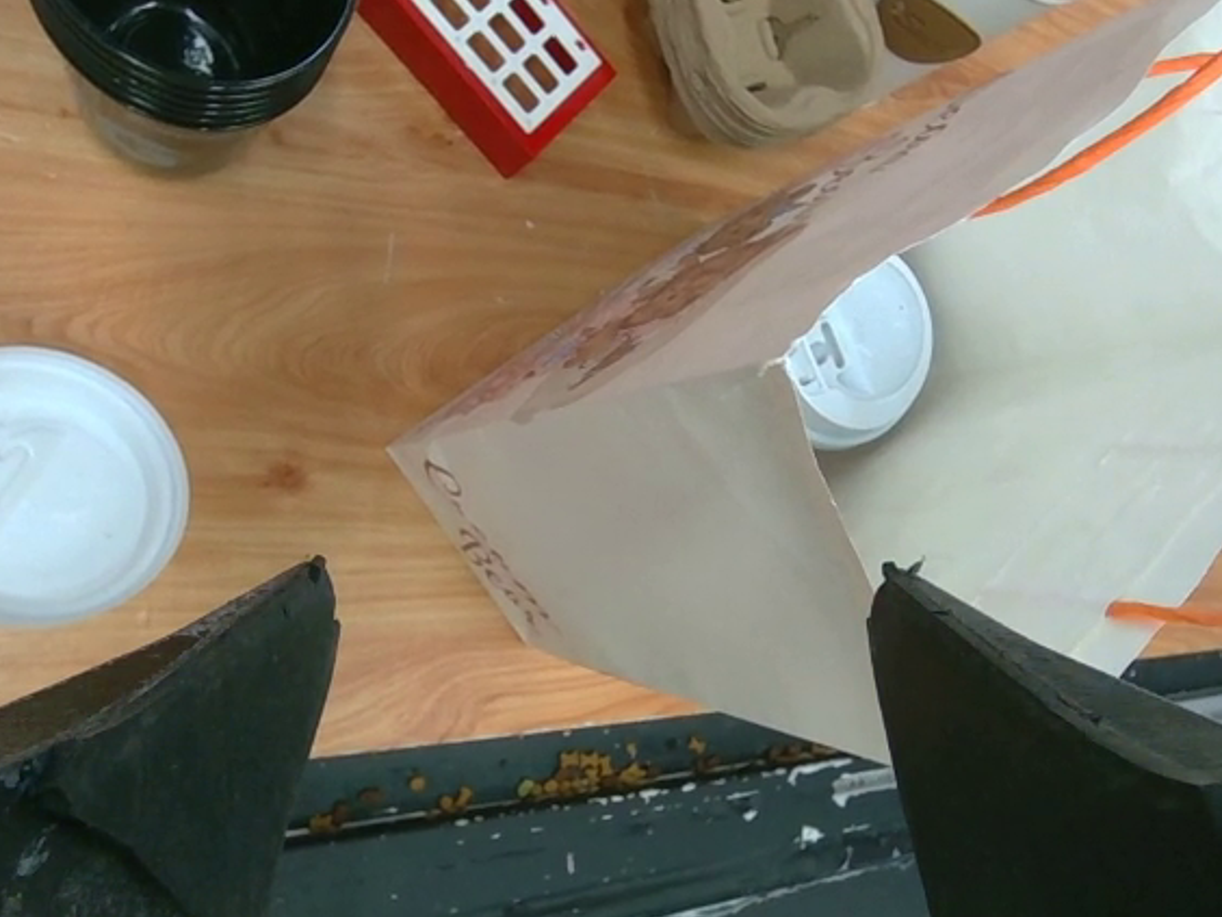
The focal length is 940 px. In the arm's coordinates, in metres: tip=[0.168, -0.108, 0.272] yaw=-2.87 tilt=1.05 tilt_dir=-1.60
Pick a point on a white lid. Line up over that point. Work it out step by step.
White lid: at (22, 484)
Where the gripper would land: (298, 561)
Error right in the image: about -0.096 m
Error up in the image: about 0.025 m
Image right, in the arm's axes = (cos(yaw), sin(yaw)) = (cos(-2.87), sin(-2.87)) = (-0.963, -0.268)
Image up, in the arm's axes = (-sin(yaw), cos(yaw)) = (0.268, -0.963)
Move = error right * image right + error up * image up = -0.096 * (-0.963, -0.268) + 0.025 * (0.268, -0.963) = (0.099, 0.002) m
New position = tip + move = (0.168, -0.108) + (0.099, 0.002) = (0.267, -0.106) m
Distance to move = sqrt(0.099^2 + 0.002^2) = 0.099 m
Lined up already (within 0.02 m)? 0.099 >= 0.02, so no
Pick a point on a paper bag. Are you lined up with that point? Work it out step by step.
Paper bag: at (1158, 304)
Where the gripper would land: (298, 561)
Error right in the image: about 0.248 m
Error up in the image: about 0.095 m
Image right, in the arm's axes = (cos(yaw), sin(yaw)) = (cos(-2.87), sin(-2.87)) = (-0.963, -0.268)
Image up, in the arm's axes = (-sin(yaw), cos(yaw)) = (0.268, -0.963)
Move = error right * image right + error up * image up = 0.248 * (-0.963, -0.268) + 0.095 * (0.268, -0.963) = (-0.213, -0.158) m
New position = tip + move = (0.168, -0.108) + (-0.213, -0.158) = (-0.045, -0.266) m
Distance to move = sqrt((-0.213)^2 + (-0.158)^2) = 0.265 m
Lined up (within 0.02 m)? 0.265 >= 0.02, so no
